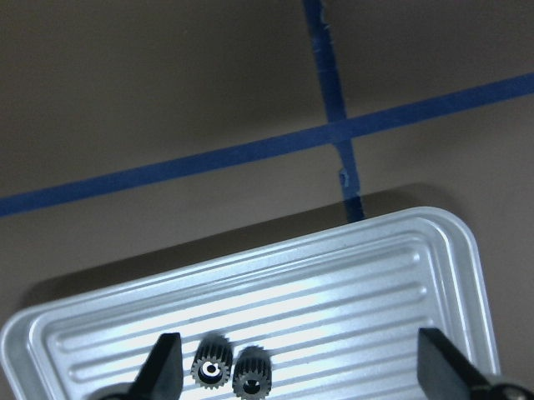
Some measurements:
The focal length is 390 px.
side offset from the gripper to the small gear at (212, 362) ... left by 4.3 cm
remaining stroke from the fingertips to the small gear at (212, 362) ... 4.7 cm
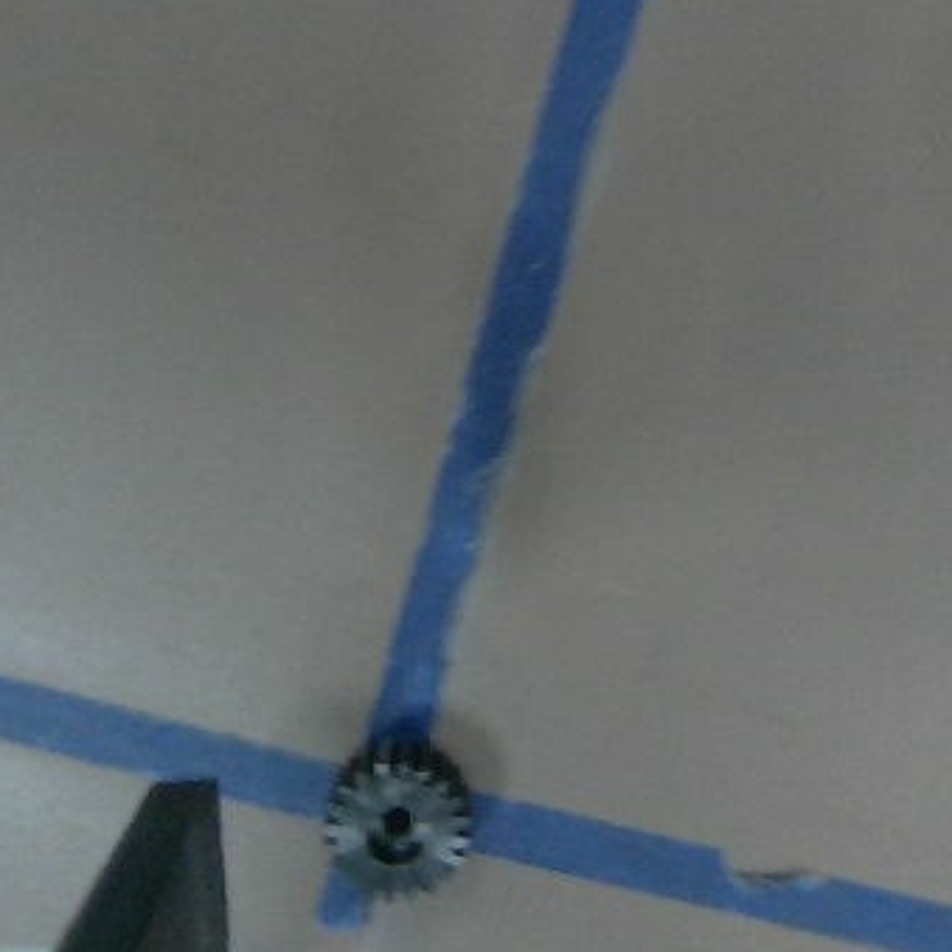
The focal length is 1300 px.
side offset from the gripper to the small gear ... left by 3.0 cm
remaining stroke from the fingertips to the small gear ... 4.1 cm
